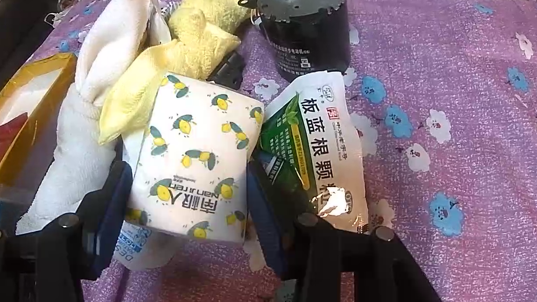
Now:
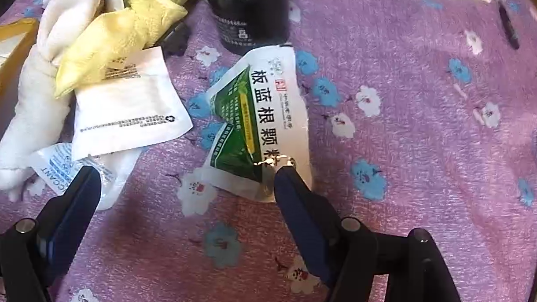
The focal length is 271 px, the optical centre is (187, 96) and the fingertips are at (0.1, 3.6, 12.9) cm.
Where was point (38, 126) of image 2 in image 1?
[81, 174]
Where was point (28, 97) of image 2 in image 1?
[68, 142]
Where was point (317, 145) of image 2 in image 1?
[392, 182]
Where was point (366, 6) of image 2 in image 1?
[421, 20]
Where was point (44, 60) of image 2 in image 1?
[85, 101]
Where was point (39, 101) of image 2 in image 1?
[81, 147]
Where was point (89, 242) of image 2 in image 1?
[142, 299]
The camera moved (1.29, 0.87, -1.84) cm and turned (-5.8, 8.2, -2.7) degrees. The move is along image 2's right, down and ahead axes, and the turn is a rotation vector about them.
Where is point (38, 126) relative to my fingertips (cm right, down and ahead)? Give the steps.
Match in image 1: (81, 174)
Lens distortion: too large to triangulate
Depth by eye ≈ 16.4 cm
Right of the camera ≈ -10.2 cm
Down from the camera ≈ 2.1 cm
From the fingertips = (right, down, depth) - fingertips = (-10.2, 2.1, 16.4) - (0.1, 3.6, 12.9) = (-10.3, -1.5, 3.5) cm
Between the fingers? no
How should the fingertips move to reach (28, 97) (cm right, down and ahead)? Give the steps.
Match in image 1: (68, 142)
Lens distortion: too large to triangulate
Depth by eye ≈ 16.4 cm
Right of the camera ≈ -10.9 cm
Down from the camera ≈ 0.1 cm
From the fingertips = (right, down, depth) - fingertips = (-10.9, 0.1, 16.4) - (0.1, 3.6, 12.9) = (-11.0, -3.5, 3.5) cm
Between the fingers? no
